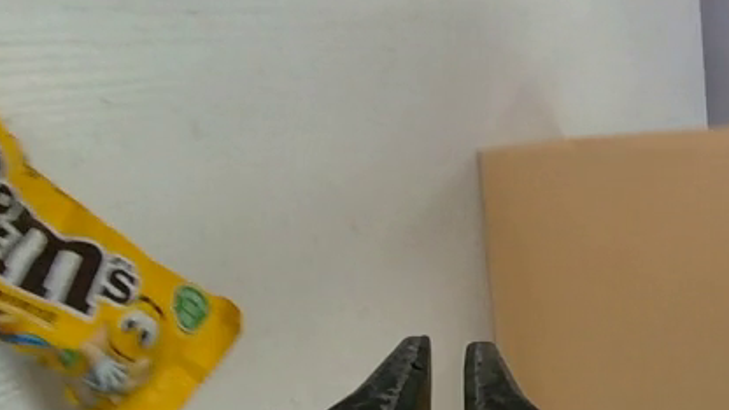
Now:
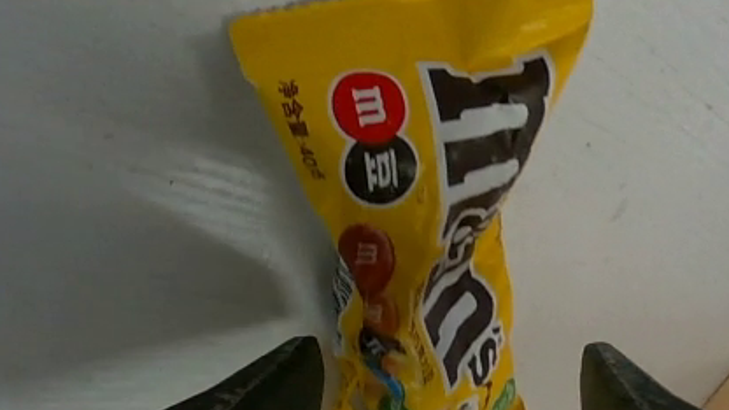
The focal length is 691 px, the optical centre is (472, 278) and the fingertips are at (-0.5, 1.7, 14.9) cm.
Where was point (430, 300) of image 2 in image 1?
[14, 271]
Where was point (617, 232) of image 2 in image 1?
[214, 141]
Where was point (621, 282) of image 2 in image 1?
[267, 174]
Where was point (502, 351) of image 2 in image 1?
[142, 272]
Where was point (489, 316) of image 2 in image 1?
[99, 255]
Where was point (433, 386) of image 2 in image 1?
[65, 322]
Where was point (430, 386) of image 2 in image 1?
[60, 323]
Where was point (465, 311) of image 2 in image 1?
[69, 263]
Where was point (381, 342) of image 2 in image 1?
out of view
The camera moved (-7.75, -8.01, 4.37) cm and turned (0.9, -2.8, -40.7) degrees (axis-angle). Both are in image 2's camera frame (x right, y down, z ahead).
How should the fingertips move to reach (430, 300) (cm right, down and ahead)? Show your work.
Same point in image 1: (14, 271)
Lens distortion: small
Corrected for the turn = (14, 271) rotated by (-0.9, 2.8, 40.7) degrees = (167, 5)
Disparity in y = 5 - 300 = -295 px
Pixels from centre = 5 - 278 = -273 px
Depth = (focal length * move down - pixels from centre * move ahead) / disparity = (691 * (-8.01) - (-273) * 4.37) / (-295) = (-5534.91 - (-1193.01)) / (-295) = -4341.9 / (-295) = 14.7 cm
Right of the camera = (x - centre x) * depth / focal length = (430 - 472) * 14.7 / 691 = -0.9 cm
Down from the camera = (y - centre y) * depth / focal length = (300 - 278) * 14.7 / 691 = 0.5 cm
Offset = (right, down, depth) - fingertips = (-0.9, 0.5, 14.7) - (-0.5, 1.7, 14.9) = (-0.4, -1.2, -0.2) cm
Is that point where the fingertips would close? maybe
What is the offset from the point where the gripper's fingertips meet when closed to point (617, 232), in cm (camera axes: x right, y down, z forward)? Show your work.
Same point in image 1: (214, 141)
Lens distortion: small
Corrected for the turn = (214, 141) rotated by (-0.9, 2.8, 40.7) degrees = (395, 32)
Disparity in x = 395 - 617 = -222 px
Pixels from centre = 395 - 472 = -77 px
Depth = (focal length * move right - pixels from centre * move ahead) / disparity = (691 * (-7.75) - (-77) * 4.37) / (-222) = (-5355.25 - (-336.49)) / (-222) = -5018.76 / (-222) = 22.6 cm
Right of the camera = (x - centre x) * depth / focal length = (617 - 472) * 22.6 / 691 = 4.7 cm
Down from the camera = (y - centre y) * depth / focal length = (232 - 278) * 22.6 / 691 = -1.5 cm
Offset = (right, down, depth) - fingertips = (4.7, -1.5, 22.6) - (-0.5, 1.7, 14.9) = (5.2, -3.2, 7.7) cm
Is that point where the fingertips would close? no
